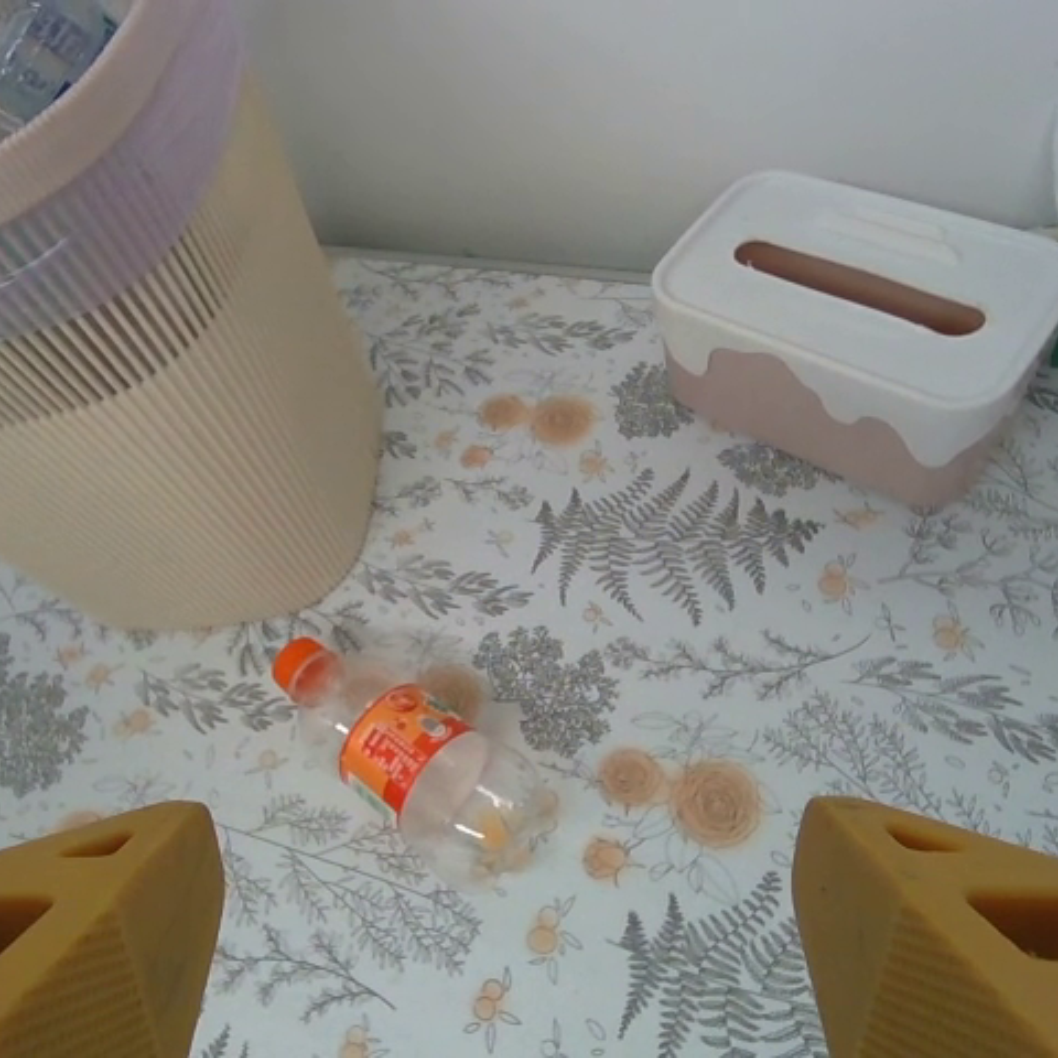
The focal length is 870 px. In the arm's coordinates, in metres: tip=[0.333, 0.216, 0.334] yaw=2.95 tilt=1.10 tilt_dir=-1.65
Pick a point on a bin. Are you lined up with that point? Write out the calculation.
Bin: pixel (80, 419)
Where the gripper would land if lowered straight down: below the image
Error right in the image ≈ -0.197 m
Error up in the image ≈ 0.208 m
Image right, in the arm's axes = (cos(yaw), sin(yaw)) = (cos(2.95), sin(2.95)) = (-0.982, 0.190)
Image up, in the arm's axes = (-sin(yaw), cos(yaw)) = (-0.190, -0.982)
Move = error right × image right + error up × image up = -0.197 × (-0.982, 0.190) + 0.208 × (-0.190, -0.982) = (0.154, -0.242) m
Goal = tip + move = (0.333, 0.216) + (0.154, -0.242) = (0.487, -0.026) m
Length of the move = √(0.154² + (-0.242)²) = 0.287 m
Lined up (within 0.02 m)? 0.287 ≥ 0.02, so no
